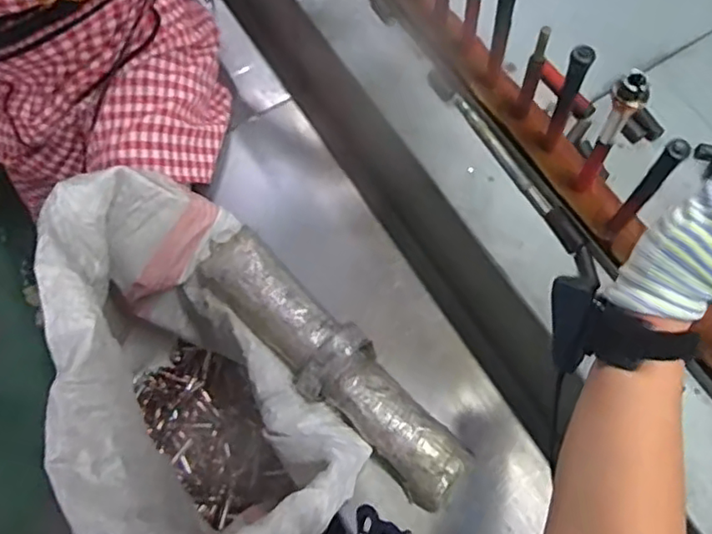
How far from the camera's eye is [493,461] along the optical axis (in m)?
0.748

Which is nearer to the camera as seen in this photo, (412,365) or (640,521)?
(640,521)

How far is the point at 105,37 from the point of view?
0.795 m

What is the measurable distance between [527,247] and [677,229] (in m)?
0.269

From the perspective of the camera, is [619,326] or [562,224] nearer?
[619,326]

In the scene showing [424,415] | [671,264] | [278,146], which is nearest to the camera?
[671,264]

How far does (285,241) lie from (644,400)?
584mm

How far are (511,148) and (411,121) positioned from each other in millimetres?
119

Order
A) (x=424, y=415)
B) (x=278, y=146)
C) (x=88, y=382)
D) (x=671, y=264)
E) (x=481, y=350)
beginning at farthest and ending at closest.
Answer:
(x=278, y=146)
(x=481, y=350)
(x=424, y=415)
(x=88, y=382)
(x=671, y=264)

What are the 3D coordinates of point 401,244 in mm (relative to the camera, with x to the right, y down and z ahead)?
(64, -31, 859)

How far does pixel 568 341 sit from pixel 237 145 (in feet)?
2.037

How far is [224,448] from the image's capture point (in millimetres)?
1181

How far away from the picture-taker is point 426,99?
71.9cm

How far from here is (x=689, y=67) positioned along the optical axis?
2.356ft

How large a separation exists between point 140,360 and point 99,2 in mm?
711

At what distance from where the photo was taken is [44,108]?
825 millimetres

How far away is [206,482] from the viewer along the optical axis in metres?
1.123

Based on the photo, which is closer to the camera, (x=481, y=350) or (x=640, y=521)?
(x=640, y=521)

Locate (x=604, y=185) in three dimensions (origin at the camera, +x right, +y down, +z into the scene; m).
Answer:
(0.271, -0.088, 0.661)

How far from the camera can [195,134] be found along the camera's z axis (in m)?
0.868

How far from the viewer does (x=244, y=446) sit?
1.182 meters

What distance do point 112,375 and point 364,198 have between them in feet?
1.405

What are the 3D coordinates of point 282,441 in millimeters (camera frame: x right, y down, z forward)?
(-92, 219, 760)
